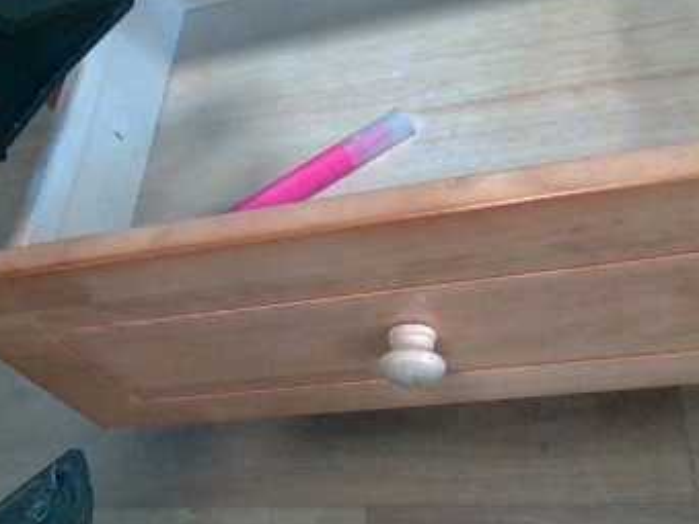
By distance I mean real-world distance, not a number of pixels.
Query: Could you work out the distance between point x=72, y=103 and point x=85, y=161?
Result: 3 cm
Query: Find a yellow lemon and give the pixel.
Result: not in frame
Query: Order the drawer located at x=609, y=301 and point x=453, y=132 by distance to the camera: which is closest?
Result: the drawer located at x=609, y=301
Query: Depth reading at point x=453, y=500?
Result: 62 cm
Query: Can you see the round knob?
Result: yes
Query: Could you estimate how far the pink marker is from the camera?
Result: 42 cm
